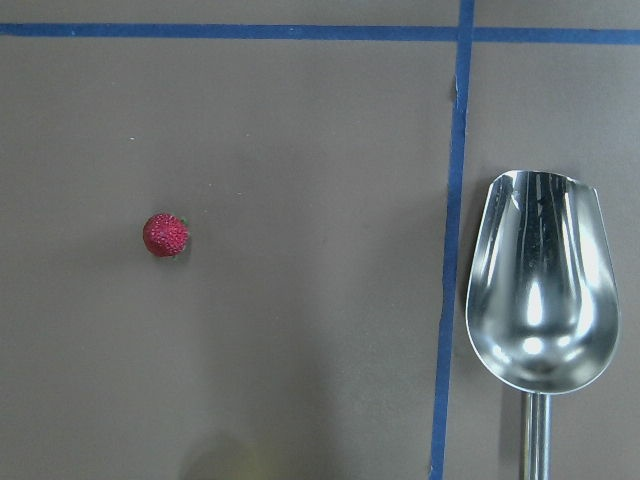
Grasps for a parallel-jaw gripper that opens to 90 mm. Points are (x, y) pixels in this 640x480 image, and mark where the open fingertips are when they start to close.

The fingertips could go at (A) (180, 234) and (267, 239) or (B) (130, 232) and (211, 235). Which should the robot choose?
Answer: B

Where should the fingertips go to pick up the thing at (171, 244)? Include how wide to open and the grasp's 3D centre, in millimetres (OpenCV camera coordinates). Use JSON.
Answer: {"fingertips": [[164, 199], [177, 268]], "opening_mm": 52, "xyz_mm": [-112, -3, 345]}

